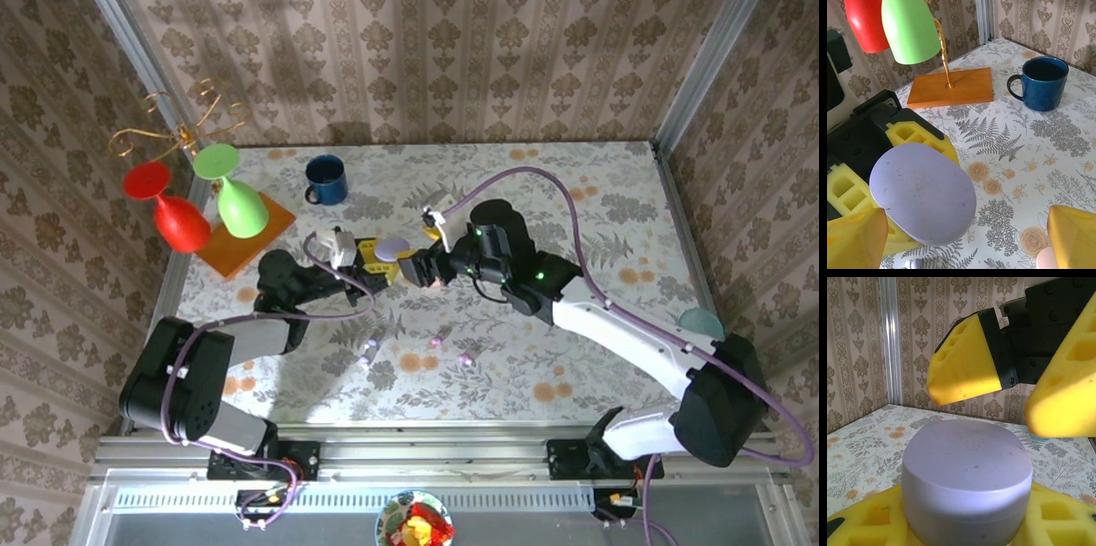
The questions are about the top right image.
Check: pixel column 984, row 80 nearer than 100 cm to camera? yes
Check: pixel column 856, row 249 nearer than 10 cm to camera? yes
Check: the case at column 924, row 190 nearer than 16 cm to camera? yes
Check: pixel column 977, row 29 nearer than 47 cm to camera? no
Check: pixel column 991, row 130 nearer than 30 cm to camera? no
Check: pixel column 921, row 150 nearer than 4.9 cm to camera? no
